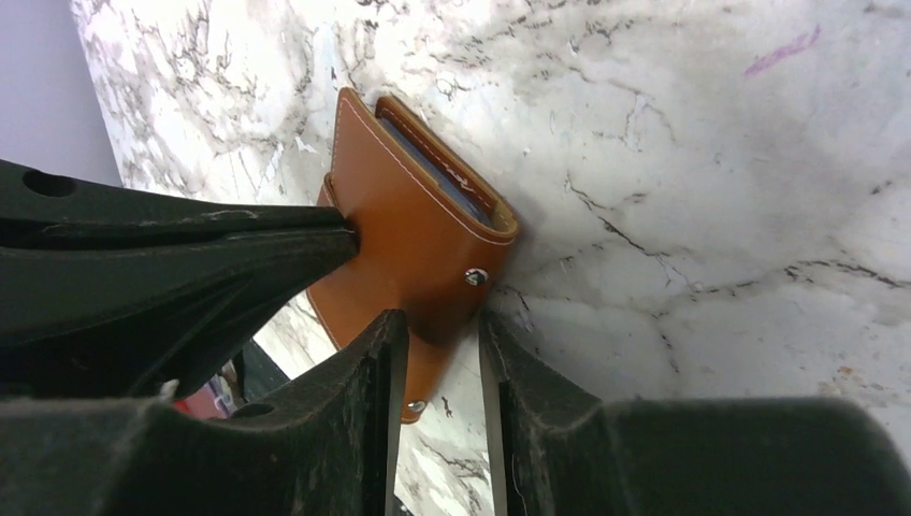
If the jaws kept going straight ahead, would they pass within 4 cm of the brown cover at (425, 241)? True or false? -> true
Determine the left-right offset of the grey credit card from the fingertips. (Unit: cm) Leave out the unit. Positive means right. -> +0.7
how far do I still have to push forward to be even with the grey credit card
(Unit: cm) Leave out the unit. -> 1.9
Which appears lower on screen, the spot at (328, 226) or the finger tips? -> the finger tips
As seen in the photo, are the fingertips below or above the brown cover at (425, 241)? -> below
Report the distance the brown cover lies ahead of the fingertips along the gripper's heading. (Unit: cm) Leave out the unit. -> 0.9
